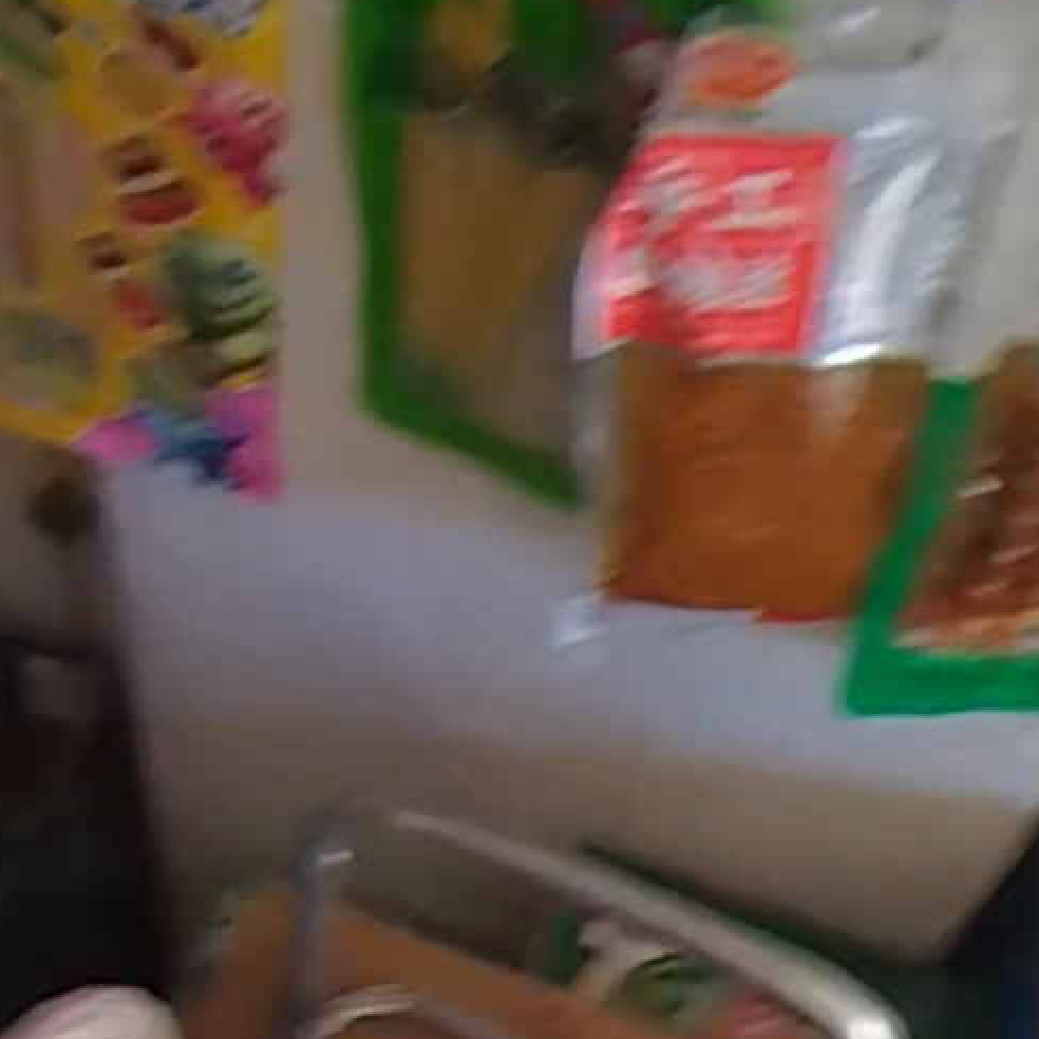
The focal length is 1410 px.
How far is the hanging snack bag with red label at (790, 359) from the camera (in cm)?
46.2
